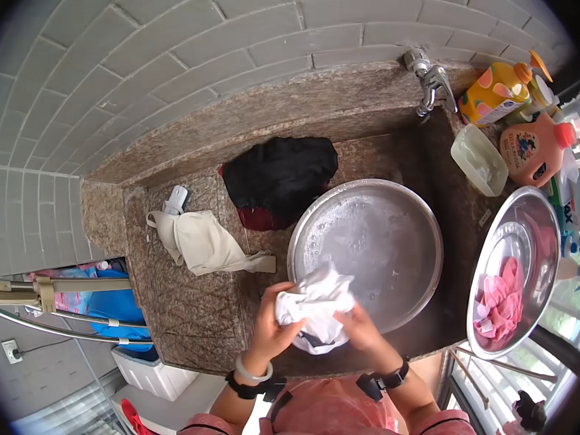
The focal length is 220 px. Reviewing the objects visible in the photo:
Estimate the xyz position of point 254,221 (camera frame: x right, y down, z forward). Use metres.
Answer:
(-0.102, 0.010, 0.640)

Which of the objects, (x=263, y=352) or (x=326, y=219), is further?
(x=326, y=219)

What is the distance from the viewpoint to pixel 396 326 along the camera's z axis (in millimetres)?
451

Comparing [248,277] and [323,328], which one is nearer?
[323,328]

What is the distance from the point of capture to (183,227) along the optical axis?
1.647ft

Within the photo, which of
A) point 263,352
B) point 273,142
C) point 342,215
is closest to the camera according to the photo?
point 263,352

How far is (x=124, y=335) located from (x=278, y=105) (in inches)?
33.80

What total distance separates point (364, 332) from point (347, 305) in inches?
2.35

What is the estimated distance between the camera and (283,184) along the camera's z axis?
528 mm

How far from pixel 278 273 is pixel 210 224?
0.801ft

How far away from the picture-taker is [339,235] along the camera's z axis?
0.559 metres

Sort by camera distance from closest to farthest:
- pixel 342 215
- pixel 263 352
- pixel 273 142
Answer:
pixel 263 352
pixel 273 142
pixel 342 215

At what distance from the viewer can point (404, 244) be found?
519mm

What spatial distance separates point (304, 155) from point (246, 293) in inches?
15.14

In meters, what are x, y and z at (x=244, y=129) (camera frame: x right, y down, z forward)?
(-0.090, -0.176, 0.416)

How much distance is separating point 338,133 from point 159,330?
0.760 metres

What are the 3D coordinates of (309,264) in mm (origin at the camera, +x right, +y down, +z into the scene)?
(50, 122, 570)

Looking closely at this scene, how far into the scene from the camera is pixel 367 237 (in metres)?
0.546

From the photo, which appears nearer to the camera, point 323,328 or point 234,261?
point 323,328

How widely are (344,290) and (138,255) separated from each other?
56.9cm

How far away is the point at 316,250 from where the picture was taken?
1.863ft

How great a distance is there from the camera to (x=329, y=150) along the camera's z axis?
0.549m

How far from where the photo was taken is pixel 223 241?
53.3 cm
